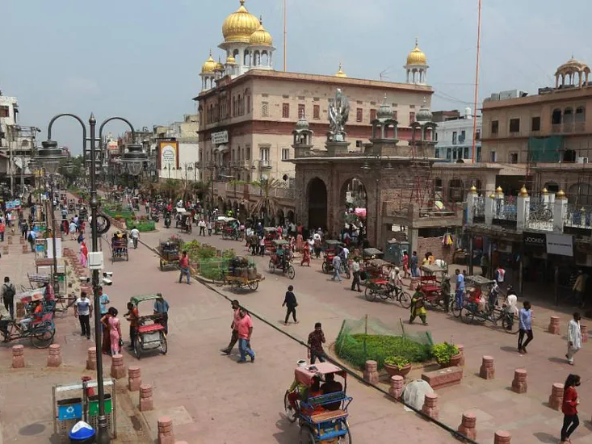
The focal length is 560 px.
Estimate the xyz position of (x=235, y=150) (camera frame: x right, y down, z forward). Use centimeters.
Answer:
(-668, -789, 6196)

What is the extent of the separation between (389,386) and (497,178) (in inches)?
1424

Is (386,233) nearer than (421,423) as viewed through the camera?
No

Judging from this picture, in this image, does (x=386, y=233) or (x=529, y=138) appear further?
(x=529, y=138)

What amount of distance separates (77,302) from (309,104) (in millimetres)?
45217

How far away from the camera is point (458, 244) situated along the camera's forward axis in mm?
30976

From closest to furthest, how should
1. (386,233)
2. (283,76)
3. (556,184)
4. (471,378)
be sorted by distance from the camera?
(471,378), (386,233), (556,184), (283,76)

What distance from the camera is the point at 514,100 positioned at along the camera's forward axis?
47.4 metres

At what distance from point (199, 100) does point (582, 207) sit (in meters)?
60.1

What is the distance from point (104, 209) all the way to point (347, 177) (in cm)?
2663

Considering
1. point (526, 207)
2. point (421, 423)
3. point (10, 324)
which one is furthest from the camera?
point (526, 207)

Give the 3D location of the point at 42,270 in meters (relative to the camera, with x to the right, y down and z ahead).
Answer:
(-10.18, 1.96, 22.62)

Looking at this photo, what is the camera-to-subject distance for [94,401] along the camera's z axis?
10.2 m

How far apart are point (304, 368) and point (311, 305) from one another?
34.3 ft

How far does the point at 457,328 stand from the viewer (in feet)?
58.5

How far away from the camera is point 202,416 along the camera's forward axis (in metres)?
11.2

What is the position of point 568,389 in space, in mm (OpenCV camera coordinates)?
(4820, 2958, 9843)

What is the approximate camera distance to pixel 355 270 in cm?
2336

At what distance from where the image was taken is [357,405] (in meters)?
11.7

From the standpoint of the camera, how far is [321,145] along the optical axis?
60222 millimetres

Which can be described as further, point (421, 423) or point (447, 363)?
point (447, 363)

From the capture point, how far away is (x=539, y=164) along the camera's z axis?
135ft

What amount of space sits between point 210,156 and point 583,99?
141ft
